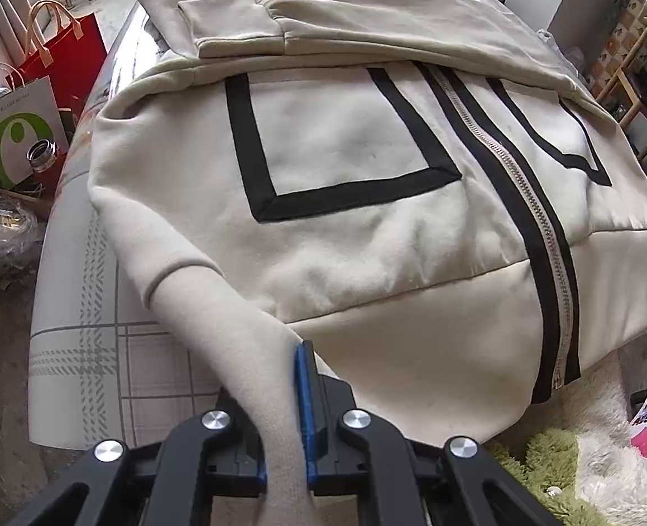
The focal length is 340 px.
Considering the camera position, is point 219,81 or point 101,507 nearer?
point 101,507

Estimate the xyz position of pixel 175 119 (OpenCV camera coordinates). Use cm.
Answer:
(-8.7, -8.8, 18.0)

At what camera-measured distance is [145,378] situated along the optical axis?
13.0 centimetres

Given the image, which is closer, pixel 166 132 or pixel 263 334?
pixel 263 334

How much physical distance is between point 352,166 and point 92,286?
0.150m

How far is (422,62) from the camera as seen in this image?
0.249 metres

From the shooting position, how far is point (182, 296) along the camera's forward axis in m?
0.093

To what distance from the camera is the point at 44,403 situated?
0.117 m

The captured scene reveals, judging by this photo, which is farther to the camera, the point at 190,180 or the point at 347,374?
the point at 190,180

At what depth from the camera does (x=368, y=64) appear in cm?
23.6

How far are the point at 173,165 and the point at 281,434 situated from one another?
0.492ft

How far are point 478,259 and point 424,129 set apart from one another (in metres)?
0.091

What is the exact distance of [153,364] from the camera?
0.133 meters

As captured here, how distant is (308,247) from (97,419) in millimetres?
128

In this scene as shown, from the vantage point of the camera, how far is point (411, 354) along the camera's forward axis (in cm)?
14.9

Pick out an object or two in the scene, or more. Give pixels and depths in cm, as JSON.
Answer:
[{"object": "large cream zip jacket", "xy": [351, 209], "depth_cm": 16.9}]

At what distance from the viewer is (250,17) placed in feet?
0.714

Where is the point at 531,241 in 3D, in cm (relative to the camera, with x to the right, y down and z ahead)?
(12.0, -1.3, 17.0)
